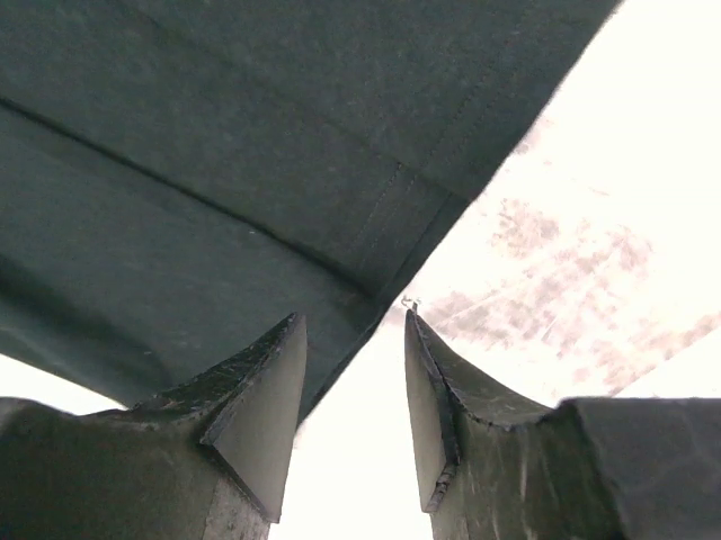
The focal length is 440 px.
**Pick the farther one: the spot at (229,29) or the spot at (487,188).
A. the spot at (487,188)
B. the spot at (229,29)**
A

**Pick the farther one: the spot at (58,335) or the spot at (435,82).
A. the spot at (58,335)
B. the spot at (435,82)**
A

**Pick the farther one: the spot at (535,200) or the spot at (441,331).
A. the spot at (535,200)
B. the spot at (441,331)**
B

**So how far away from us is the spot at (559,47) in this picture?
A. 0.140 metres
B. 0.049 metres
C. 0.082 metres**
A

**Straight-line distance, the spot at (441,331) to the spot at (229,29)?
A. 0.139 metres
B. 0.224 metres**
A

